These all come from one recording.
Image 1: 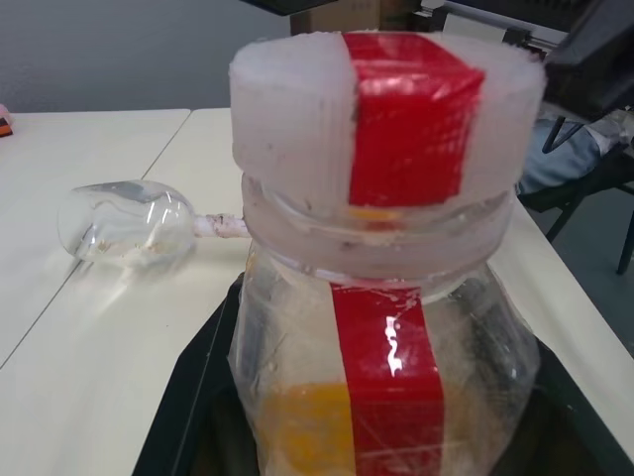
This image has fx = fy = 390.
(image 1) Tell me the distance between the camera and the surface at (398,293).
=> 63 millimeters.
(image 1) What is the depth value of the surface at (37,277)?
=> 299 millimeters.
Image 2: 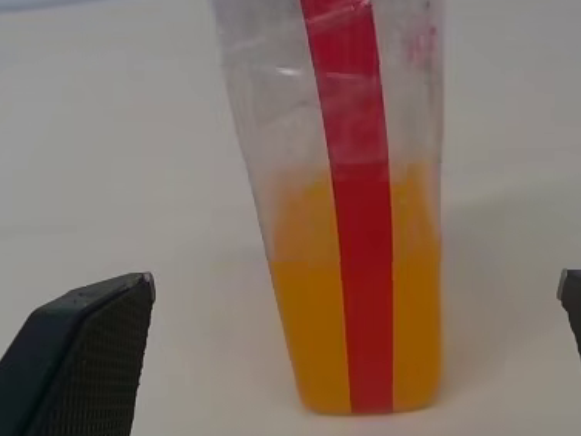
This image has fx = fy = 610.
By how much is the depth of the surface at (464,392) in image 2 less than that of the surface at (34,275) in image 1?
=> 132 millimeters.
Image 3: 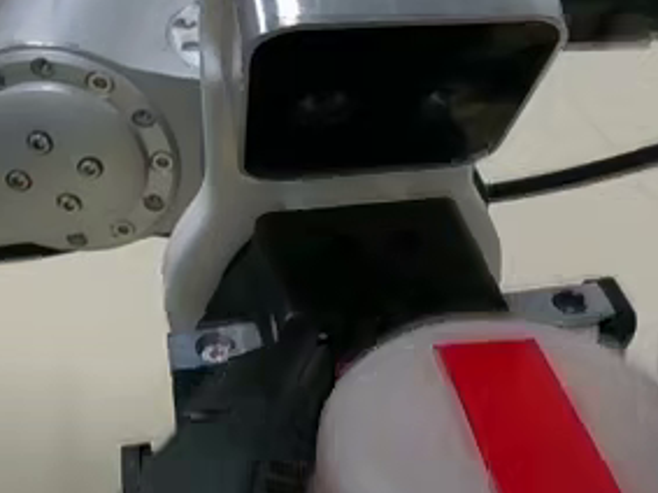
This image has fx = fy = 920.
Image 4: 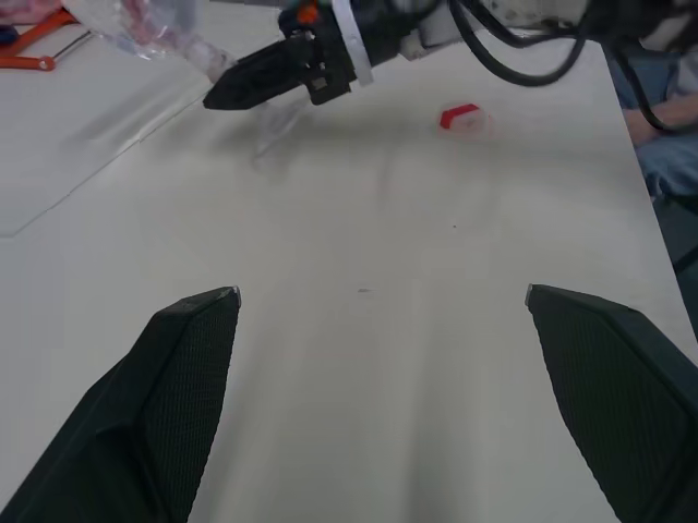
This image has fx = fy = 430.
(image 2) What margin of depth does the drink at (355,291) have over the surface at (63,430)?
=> 79 millimeters.
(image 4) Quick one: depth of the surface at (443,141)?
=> 335 millimeters.
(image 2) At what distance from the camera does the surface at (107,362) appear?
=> 80 millimeters.
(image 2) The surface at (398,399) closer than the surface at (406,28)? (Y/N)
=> N.
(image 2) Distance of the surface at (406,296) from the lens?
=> 147 millimeters.
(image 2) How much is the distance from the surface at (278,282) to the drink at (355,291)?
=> 19 millimeters.
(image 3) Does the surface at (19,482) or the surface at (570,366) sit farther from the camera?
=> The surface at (19,482).
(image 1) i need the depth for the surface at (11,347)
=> 249 millimeters.
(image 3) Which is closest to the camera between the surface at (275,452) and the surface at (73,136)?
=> The surface at (275,452).
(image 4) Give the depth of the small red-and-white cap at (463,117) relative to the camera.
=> 358 millimeters.
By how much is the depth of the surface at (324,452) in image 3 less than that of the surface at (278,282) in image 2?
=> 61 millimeters.
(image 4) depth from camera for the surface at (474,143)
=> 332 millimeters.
